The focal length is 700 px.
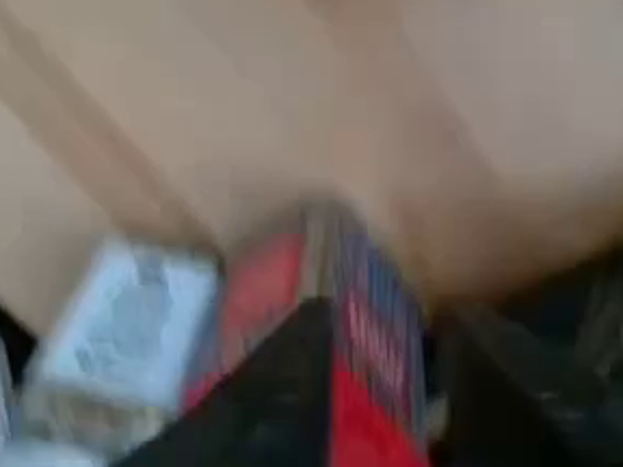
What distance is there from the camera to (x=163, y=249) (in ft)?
0.848

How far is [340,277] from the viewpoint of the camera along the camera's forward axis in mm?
208

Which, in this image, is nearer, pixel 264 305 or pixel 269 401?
pixel 269 401

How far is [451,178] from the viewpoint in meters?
0.229

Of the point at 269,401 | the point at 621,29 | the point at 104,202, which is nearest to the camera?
the point at 269,401

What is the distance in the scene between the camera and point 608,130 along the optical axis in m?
0.213

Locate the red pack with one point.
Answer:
[366, 403]

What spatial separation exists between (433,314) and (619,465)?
0.200 meters

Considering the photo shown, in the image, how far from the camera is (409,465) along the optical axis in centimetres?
18.6

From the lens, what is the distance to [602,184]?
224 mm

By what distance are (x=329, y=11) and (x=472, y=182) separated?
7.2 centimetres

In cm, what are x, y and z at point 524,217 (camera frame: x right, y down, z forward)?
(7.2, -0.6, 23.4)

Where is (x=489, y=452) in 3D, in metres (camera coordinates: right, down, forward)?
(0.024, 0.030, 0.097)

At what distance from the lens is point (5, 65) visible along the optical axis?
226 mm

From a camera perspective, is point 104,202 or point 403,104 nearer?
point 403,104

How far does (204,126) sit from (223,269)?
0.054 meters

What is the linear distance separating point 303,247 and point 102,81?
0.084 m

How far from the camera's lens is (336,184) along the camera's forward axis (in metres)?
0.235
